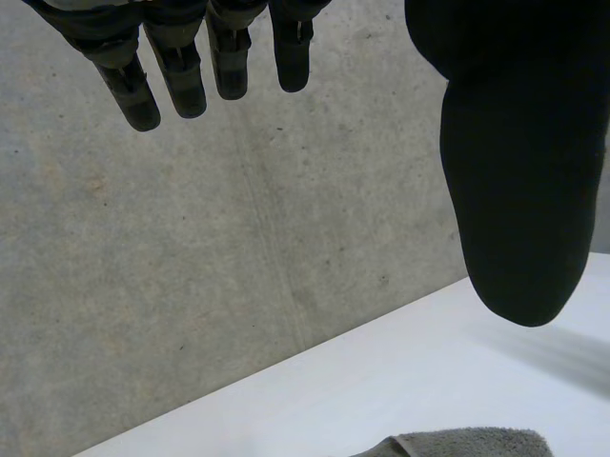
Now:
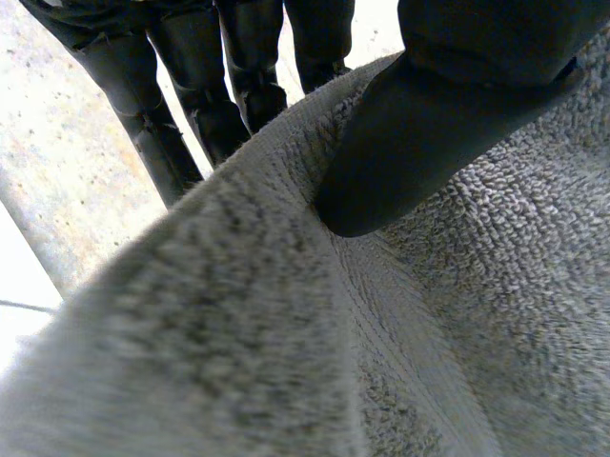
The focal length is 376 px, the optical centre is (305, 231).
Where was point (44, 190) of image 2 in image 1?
out of view
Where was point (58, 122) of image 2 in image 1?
out of view
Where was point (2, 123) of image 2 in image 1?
out of view
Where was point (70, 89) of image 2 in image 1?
out of view
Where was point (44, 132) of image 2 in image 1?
out of view
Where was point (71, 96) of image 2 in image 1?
out of view
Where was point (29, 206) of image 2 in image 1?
out of view
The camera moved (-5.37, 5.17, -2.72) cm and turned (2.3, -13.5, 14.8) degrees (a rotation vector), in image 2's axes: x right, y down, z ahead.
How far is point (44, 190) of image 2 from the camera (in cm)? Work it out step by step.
Same point in image 1: out of view, so can't triangulate
Depth ≈ 68.9 cm
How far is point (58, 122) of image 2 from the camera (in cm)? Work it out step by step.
Same point in image 1: out of view, so can't triangulate
Depth ≈ 66.9 cm
